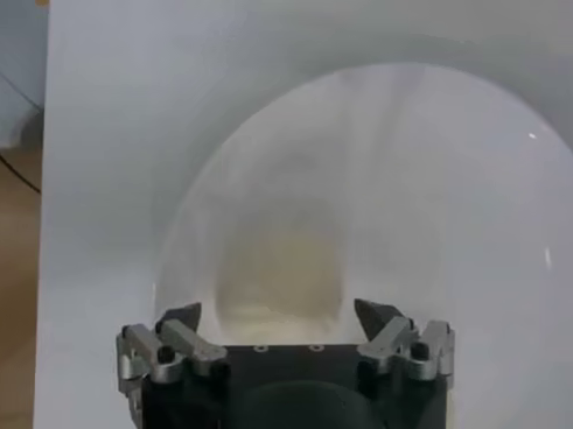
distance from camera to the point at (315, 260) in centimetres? 25 centimetres
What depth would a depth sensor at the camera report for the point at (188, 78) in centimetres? 24 centimetres
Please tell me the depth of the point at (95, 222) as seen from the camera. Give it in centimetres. 23 centimetres
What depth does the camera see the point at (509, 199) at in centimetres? 27 centimetres
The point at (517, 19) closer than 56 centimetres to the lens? Yes
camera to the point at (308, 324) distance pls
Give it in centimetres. 26 centimetres
